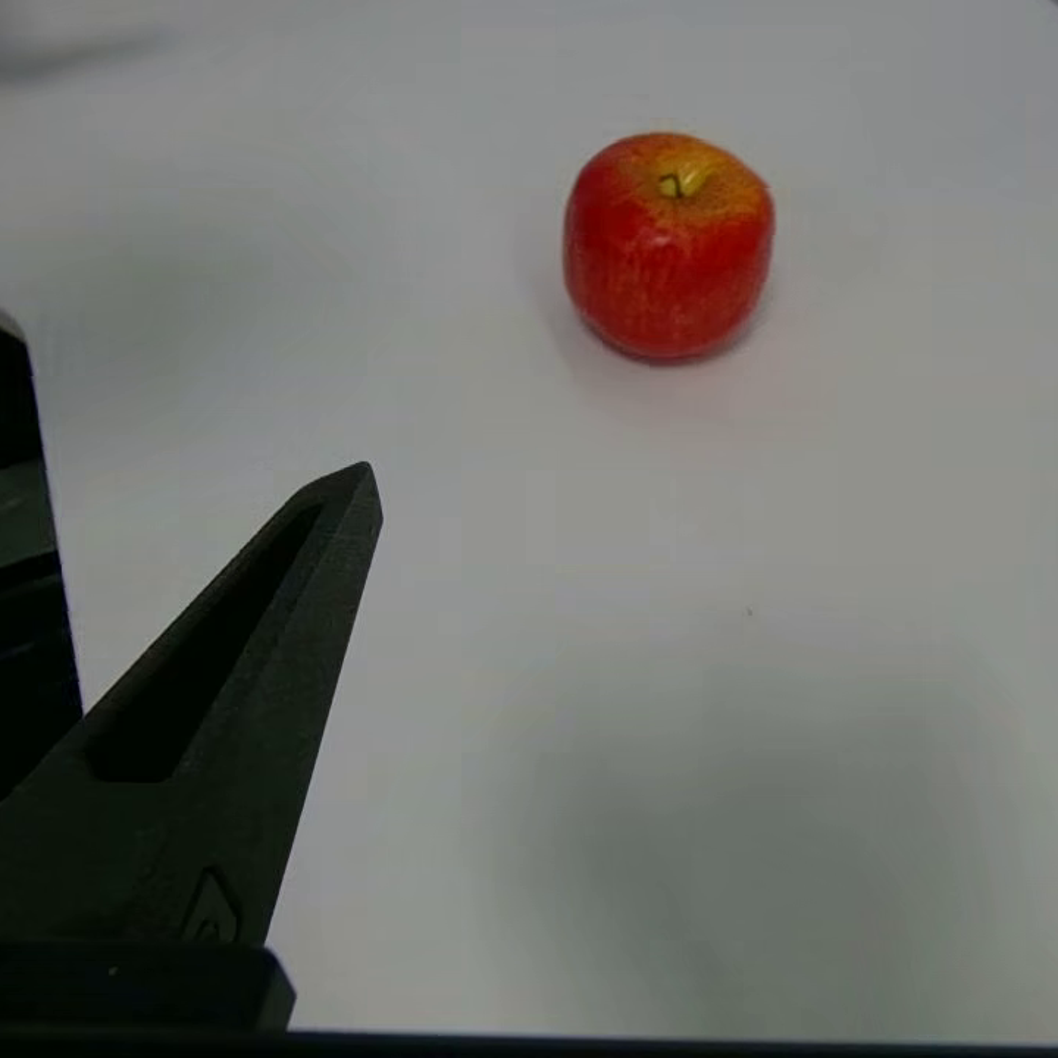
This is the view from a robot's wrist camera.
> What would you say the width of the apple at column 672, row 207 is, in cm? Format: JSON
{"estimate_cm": 7.2}
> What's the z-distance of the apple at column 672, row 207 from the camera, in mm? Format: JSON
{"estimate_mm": 318}
